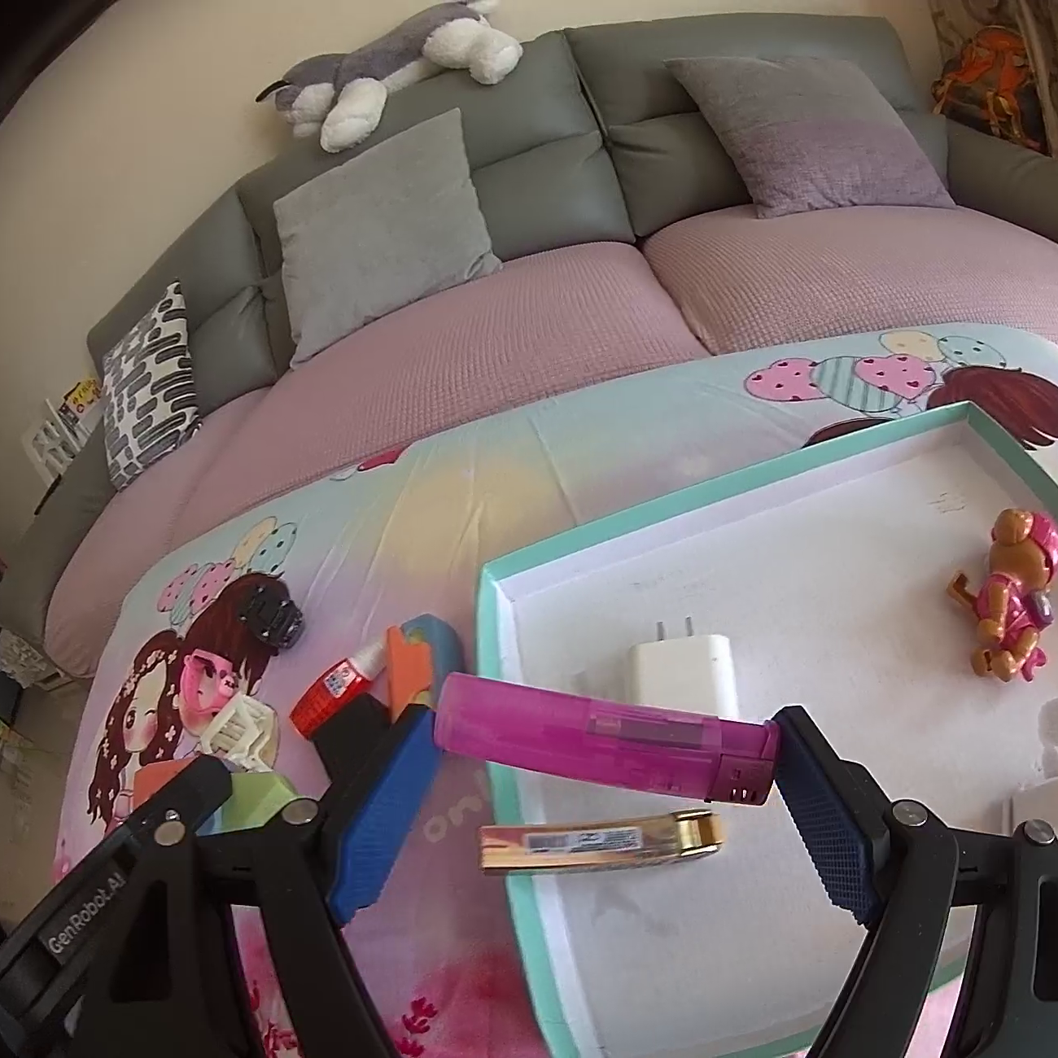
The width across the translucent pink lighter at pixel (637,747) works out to 2 centimeters.
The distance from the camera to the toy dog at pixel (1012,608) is 15 centimeters.
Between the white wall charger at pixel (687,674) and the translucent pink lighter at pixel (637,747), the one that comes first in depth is the translucent pink lighter.
